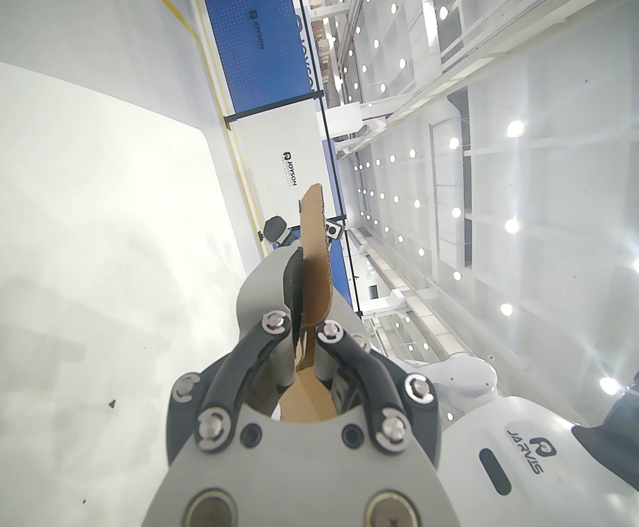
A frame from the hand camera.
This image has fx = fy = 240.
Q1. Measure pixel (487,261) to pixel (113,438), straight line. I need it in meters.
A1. 5.72 meters

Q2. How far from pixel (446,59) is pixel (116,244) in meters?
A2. 5.94 meters

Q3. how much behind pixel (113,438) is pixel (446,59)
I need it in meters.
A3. 3.78 meters

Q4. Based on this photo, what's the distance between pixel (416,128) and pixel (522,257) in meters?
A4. 3.82 meters

